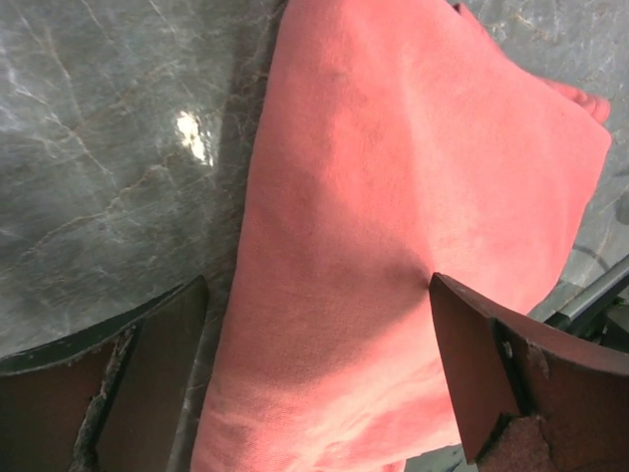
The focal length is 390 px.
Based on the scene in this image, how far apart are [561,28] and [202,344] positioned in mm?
276

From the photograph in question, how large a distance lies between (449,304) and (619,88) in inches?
11.88

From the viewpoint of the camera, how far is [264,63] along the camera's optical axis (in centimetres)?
14.3

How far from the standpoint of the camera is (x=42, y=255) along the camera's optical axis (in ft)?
0.401

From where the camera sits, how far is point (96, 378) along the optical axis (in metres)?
0.078

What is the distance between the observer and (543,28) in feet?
0.746

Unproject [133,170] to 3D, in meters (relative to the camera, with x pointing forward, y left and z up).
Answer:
(0.129, 0.060, 0.022)

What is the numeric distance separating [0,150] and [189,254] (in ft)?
0.211

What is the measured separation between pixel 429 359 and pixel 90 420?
0.155m

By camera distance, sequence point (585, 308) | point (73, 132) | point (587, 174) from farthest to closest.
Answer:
point (585, 308) > point (587, 174) > point (73, 132)

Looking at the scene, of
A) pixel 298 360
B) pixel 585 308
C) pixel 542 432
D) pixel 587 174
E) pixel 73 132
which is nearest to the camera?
pixel 542 432

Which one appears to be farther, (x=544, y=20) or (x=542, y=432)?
(x=544, y=20)

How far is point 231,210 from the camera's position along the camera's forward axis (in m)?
0.153

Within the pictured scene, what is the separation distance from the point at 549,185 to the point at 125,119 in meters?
0.197

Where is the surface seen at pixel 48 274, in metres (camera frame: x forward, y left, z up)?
(0.125, 0.085, -0.012)

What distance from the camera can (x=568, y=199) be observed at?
21.5 centimetres

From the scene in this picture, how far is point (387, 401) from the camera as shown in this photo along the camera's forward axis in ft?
0.652

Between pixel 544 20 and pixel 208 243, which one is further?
pixel 544 20

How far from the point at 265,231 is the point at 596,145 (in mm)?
199

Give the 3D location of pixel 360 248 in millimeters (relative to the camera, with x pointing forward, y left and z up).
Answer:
(137, -16, -4)

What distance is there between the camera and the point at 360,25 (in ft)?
0.392

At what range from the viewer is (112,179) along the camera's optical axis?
0.127 metres

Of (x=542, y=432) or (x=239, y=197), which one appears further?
(x=239, y=197)
